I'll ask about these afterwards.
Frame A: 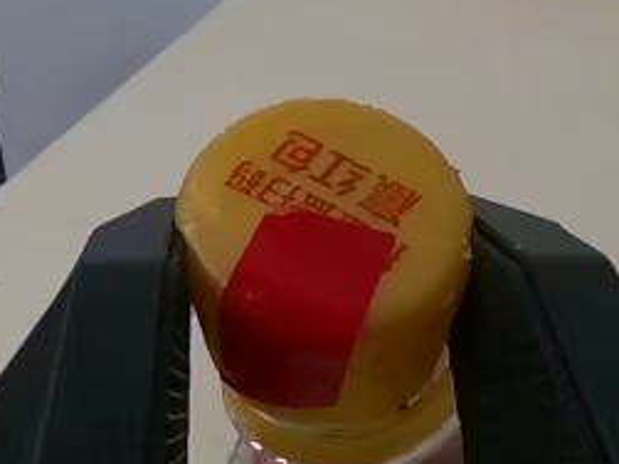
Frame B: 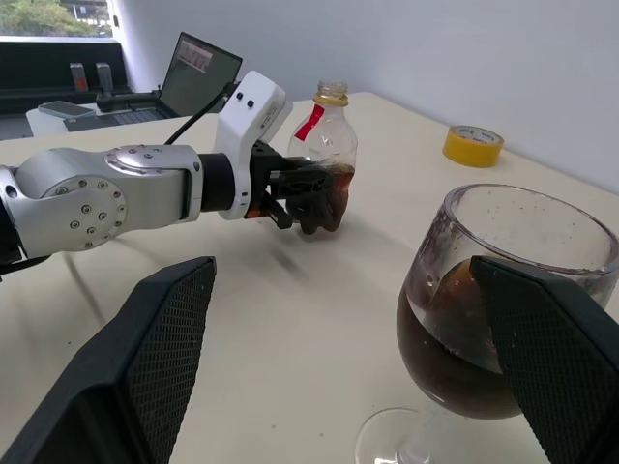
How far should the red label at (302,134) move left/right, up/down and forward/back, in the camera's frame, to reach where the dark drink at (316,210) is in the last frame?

right by 0.6in; down by 2.9in; forward by 0.1in

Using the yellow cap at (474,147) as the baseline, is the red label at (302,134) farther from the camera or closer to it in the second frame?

closer

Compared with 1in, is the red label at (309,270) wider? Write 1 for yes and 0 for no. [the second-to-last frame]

0

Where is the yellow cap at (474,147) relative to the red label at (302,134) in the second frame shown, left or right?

right

